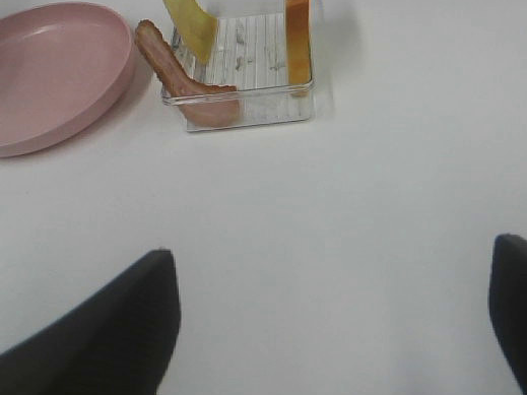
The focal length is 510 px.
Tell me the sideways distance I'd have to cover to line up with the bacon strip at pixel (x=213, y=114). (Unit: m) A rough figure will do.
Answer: 0.10 meters left
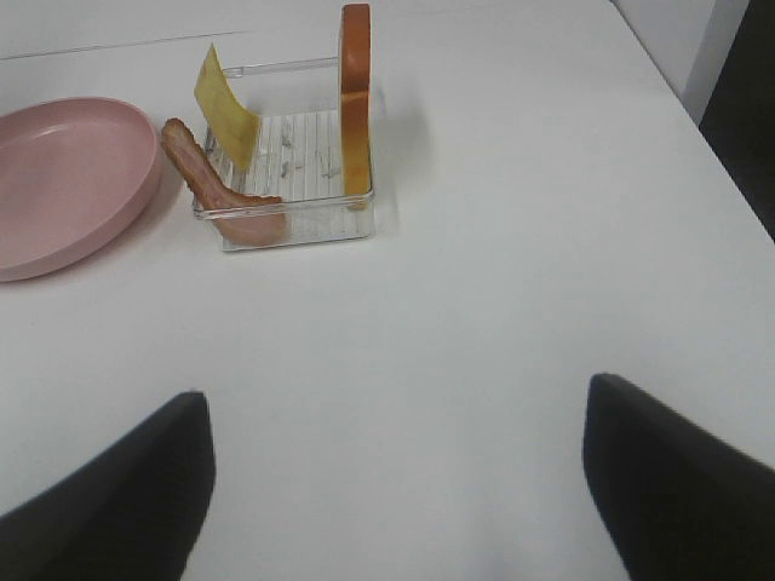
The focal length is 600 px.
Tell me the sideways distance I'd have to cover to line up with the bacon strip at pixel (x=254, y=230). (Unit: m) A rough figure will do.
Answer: 0.10 meters left
